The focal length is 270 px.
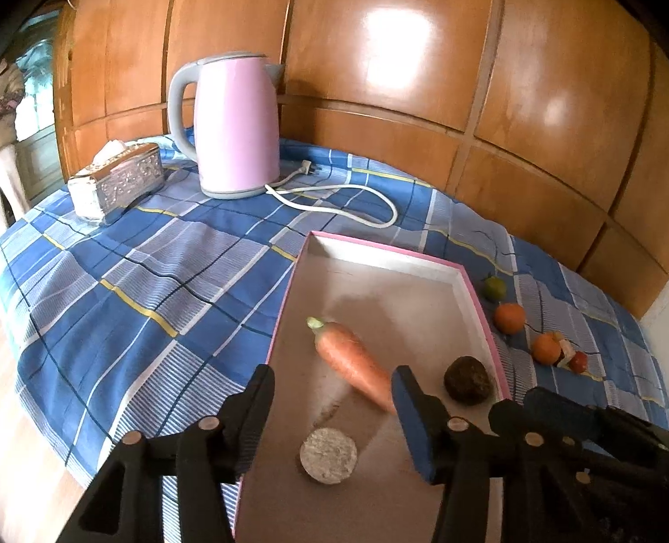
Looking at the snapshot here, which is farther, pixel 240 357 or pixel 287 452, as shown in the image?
pixel 240 357

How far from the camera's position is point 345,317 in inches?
9.69

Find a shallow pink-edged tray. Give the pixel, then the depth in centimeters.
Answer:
(463, 273), 29.4 centimeters

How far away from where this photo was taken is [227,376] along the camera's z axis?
18.5cm

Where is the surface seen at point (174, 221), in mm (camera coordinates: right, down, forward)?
(-234, -80, 349)

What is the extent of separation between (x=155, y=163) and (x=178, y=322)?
38.0cm

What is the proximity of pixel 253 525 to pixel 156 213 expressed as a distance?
43.2cm

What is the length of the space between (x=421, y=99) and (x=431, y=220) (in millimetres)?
237

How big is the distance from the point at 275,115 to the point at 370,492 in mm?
488

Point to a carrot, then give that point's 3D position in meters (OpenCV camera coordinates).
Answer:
(350, 362), at (0.011, 0.063, 0.180)

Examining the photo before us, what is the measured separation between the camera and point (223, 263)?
0.284 meters

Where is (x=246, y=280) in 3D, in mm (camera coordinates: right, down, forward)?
(-90, 8, 269)

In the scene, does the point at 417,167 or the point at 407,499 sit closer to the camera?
the point at 407,499

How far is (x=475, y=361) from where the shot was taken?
199mm

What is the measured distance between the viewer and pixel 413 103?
1.397 feet

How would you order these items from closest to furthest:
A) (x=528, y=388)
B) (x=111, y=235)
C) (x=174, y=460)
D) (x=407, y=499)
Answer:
(x=174, y=460) < (x=407, y=499) < (x=528, y=388) < (x=111, y=235)

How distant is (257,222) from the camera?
354mm

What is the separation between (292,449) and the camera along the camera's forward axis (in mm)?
147

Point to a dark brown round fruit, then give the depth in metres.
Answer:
(469,380), 0.186 metres

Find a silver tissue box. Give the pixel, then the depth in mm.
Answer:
(121, 180), 339 mm

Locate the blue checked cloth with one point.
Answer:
[157, 291]

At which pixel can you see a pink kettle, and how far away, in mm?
(237, 127), 350 mm

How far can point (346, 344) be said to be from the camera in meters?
0.186
